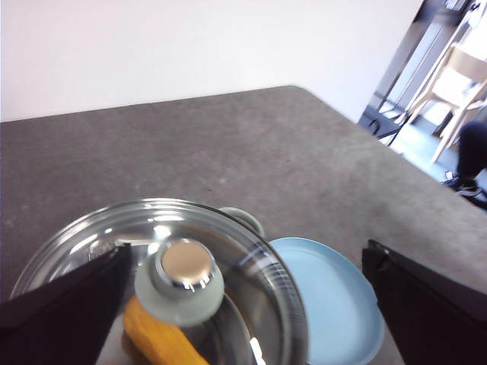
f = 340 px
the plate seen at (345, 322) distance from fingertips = 0.422 m.
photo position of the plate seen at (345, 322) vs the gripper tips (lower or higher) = Lower.
